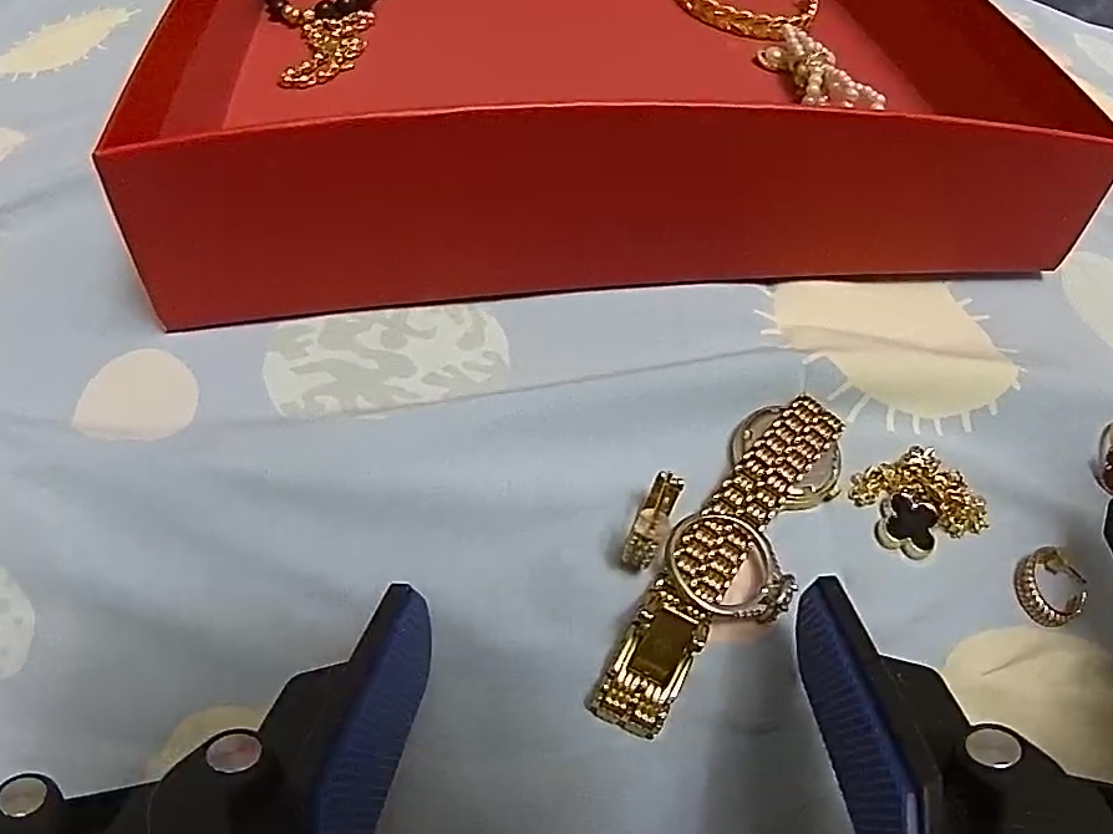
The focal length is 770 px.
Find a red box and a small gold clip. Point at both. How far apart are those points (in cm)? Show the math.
Red box: at (590, 193), depth: about 14.7 cm
Small gold clip: at (650, 517), depth: about 13.0 cm
Gap in the image plane: about 6.1 cm
Depth gap = 14.7 - 13.0 = 1.7 cm
Straight-line distance = sqrt(gap in the image plane^2 + depth gap^2) = sqrt(6.1^2 + 1.7^2) = 6.3 cm
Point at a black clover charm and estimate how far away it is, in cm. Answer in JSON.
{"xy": [920, 507], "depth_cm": 15.0}
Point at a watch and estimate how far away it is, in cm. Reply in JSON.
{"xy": [721, 564], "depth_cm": 13.5}
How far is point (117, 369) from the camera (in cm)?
14.2
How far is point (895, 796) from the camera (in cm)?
7.2
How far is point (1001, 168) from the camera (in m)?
0.161
